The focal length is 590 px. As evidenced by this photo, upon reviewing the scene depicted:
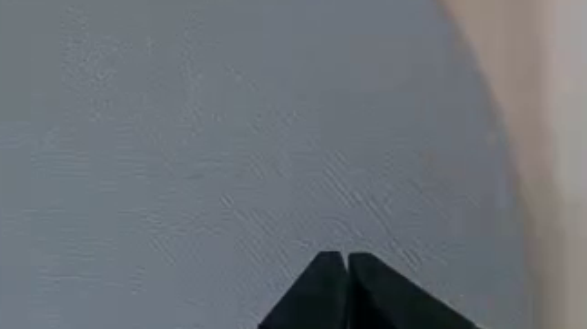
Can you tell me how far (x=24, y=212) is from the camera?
0.533 ft

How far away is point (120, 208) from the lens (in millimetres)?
158

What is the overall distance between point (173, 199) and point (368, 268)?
2.93 inches

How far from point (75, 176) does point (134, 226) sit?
0.02 metres

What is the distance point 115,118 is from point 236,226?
1.74 inches

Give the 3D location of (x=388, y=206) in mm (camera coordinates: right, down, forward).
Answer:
(24, 11, 148)

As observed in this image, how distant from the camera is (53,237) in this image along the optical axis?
161mm

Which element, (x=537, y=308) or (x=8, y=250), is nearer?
(x=537, y=308)

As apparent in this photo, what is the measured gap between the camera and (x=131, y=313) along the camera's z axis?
0.517ft

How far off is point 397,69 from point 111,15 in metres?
0.08

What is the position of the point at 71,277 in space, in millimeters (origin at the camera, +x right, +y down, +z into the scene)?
(-61, 31, 160)

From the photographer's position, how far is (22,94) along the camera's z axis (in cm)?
16.3

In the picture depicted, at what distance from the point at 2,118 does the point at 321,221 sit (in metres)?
0.09

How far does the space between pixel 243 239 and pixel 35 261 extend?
6.0cm

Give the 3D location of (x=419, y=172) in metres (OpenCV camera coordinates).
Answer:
(0.031, 0.002, 0.147)

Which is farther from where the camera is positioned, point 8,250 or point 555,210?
point 8,250

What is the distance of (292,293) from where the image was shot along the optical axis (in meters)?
0.09

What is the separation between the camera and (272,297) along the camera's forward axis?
0.15m

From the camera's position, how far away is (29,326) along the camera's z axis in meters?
0.16

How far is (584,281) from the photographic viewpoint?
0.463 feet
